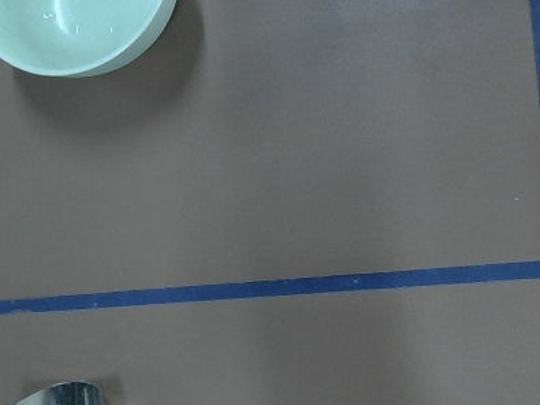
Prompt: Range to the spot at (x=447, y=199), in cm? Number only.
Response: 36.8

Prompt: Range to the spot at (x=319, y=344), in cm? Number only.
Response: 38.0

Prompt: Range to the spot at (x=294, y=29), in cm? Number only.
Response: 39.7

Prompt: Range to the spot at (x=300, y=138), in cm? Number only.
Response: 39.1

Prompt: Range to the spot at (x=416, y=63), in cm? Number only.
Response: 37.8

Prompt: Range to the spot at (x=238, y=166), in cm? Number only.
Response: 39.9

